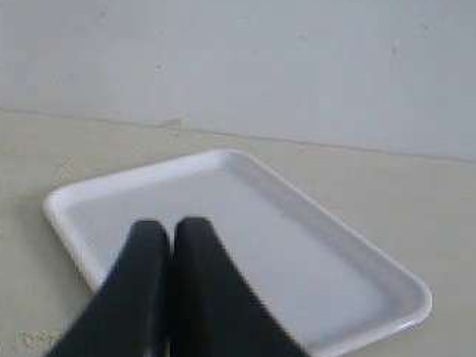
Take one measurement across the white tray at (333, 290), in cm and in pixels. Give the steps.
Physical size ≈ 29.5 cm
Edge pixels: (61, 187), (431, 305)
Apparent size = sqrt((431 - 61)^2 + (305 - 187)^2) = 388 px
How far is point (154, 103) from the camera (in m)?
0.729
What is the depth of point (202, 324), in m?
0.084
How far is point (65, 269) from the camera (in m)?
0.513
